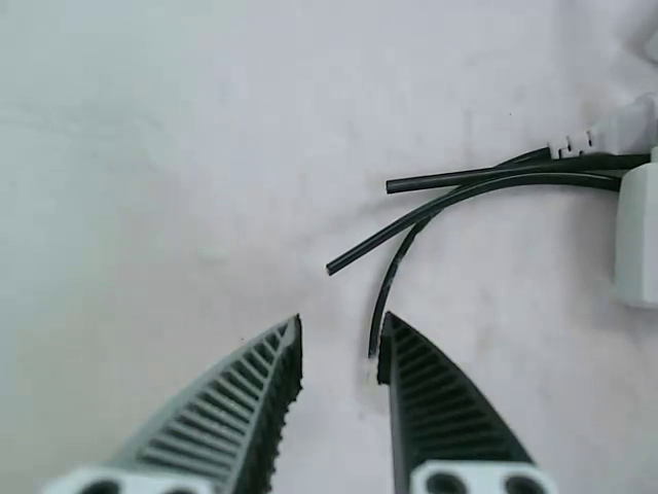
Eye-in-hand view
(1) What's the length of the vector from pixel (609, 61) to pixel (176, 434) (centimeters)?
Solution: 19.8 centimeters.
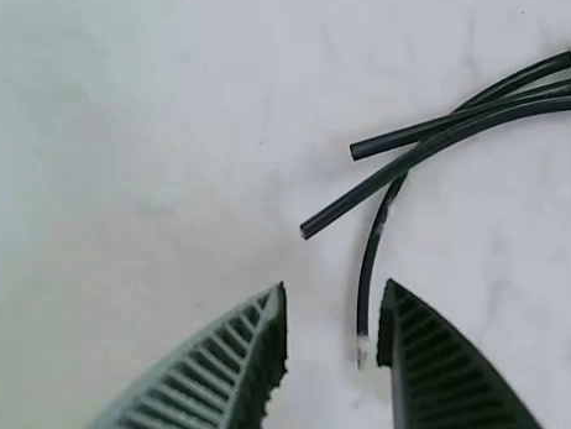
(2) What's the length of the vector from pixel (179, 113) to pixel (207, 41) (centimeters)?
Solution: 2.6 centimeters.
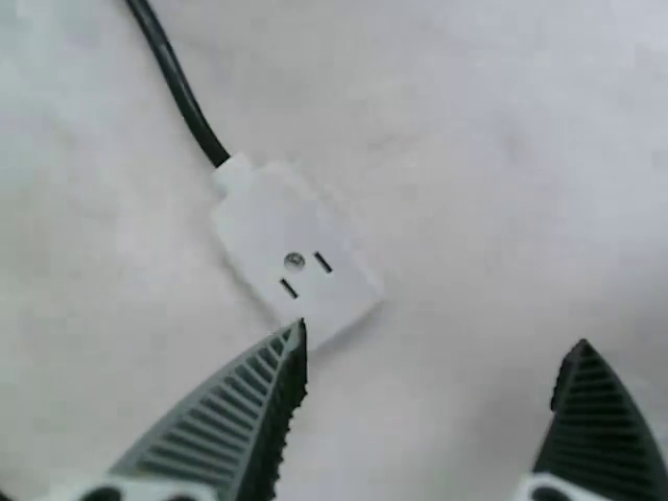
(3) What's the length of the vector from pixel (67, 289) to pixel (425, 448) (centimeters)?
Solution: 13.9 centimeters.
